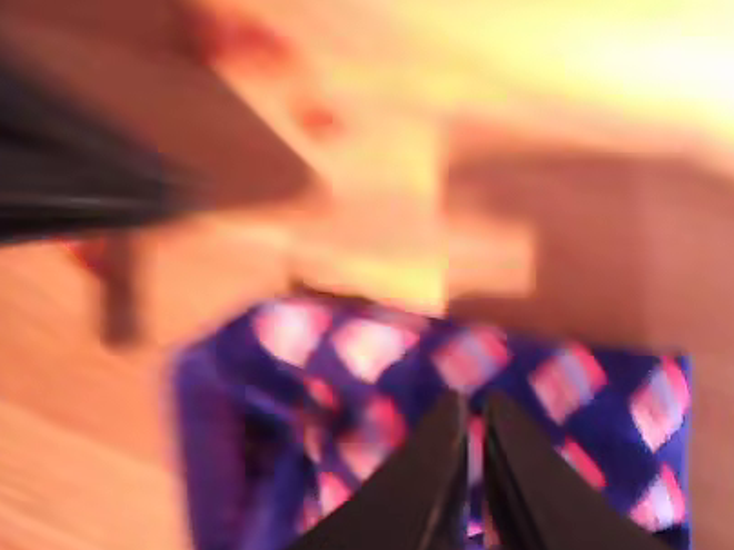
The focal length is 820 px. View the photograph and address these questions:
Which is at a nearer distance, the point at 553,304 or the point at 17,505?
the point at 553,304

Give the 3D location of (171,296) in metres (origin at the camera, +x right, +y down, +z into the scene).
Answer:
(-0.069, 0.008, 0.305)

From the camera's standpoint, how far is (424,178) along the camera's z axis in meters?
0.27

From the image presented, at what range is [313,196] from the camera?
282 millimetres

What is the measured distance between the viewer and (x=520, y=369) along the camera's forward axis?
225 millimetres

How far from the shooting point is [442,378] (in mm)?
228

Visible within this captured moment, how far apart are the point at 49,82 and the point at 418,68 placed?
14.4 cm

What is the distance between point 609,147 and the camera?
0.801ft

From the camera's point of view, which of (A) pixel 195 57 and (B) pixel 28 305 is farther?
(B) pixel 28 305

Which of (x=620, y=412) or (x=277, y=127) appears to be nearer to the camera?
(x=620, y=412)

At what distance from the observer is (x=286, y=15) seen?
0.28 meters

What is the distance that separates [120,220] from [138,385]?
142 mm

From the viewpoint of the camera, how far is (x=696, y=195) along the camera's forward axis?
236 mm

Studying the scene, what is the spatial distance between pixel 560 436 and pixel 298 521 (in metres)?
0.08

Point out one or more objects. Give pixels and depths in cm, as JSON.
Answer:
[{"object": "checked sock", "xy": [357, 367], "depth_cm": 23.4}]

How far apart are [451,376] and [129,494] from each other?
14.8 centimetres

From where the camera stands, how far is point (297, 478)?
0.24m

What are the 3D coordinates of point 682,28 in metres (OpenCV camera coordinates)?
(0.093, -0.073, 0.234)
